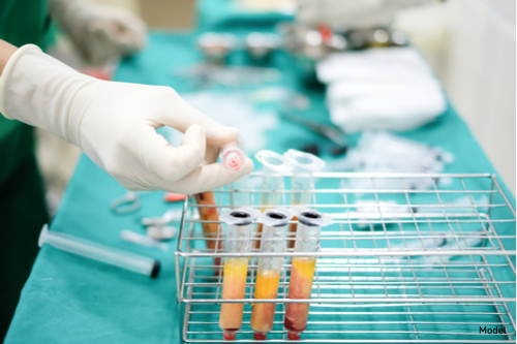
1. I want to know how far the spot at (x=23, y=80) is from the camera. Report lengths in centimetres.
48.1 cm
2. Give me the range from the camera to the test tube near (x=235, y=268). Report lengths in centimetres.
43.9 cm
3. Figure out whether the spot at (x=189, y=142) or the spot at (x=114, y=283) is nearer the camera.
The spot at (x=189, y=142)
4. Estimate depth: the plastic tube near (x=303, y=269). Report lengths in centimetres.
43.9 cm
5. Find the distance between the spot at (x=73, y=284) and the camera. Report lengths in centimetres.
49.3 cm
